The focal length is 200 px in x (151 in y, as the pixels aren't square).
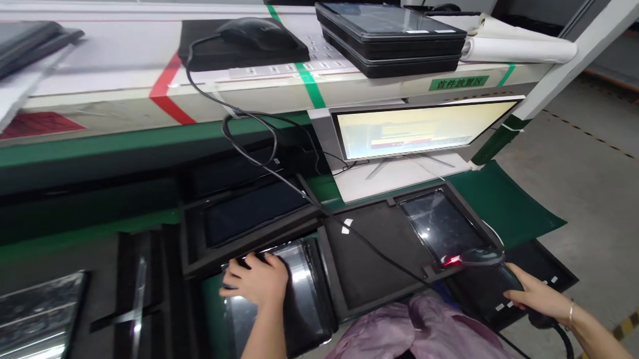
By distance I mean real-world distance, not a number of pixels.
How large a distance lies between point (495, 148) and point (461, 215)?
0.300 metres

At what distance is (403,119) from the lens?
394mm

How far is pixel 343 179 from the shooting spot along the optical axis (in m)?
0.674

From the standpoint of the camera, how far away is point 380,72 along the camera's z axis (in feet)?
0.817

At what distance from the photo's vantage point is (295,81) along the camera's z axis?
272 millimetres

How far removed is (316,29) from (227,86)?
13.09 inches

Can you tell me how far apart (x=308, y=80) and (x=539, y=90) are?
479mm

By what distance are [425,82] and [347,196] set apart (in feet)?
1.519

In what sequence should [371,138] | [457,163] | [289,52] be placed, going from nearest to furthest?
[289,52], [371,138], [457,163]

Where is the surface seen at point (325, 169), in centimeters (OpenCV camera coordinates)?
(2.4, -4.4, 71.5)

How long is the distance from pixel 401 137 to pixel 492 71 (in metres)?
0.267

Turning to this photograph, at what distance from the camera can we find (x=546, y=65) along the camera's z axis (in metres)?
0.246

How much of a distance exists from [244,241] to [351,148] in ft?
1.232

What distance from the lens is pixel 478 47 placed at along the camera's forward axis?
0.231 meters

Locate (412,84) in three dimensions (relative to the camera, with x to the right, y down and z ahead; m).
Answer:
(0.137, -0.196, 0.271)

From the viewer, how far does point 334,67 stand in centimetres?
28.7

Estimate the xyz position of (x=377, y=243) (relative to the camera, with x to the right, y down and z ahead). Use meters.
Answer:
(0.152, 0.227, 0.542)

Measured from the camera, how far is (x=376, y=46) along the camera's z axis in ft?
0.718

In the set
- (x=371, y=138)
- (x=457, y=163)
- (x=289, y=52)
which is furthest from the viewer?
(x=457, y=163)

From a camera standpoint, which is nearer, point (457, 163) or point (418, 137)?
point (418, 137)

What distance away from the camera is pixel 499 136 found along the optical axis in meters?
0.437

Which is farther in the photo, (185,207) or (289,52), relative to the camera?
(185,207)
